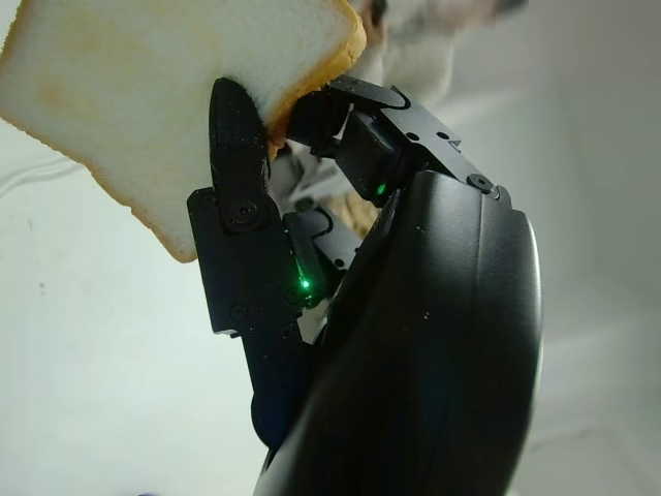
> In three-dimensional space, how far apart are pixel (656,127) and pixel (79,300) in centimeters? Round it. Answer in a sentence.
Measured point to point, pixel (656,127) and pixel (79,300) are 145 cm apart.
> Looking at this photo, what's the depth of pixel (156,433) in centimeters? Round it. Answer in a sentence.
The distance between the camera and pixel (156,433) comes out to 36 cm.
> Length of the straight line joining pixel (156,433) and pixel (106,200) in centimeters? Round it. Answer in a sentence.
The segment joining pixel (156,433) and pixel (106,200) has a length of 30 cm.
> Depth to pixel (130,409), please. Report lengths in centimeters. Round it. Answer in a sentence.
Looking through the camera, pixel (130,409) is about 34 cm away.
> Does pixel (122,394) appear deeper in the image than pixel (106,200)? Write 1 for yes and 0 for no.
0
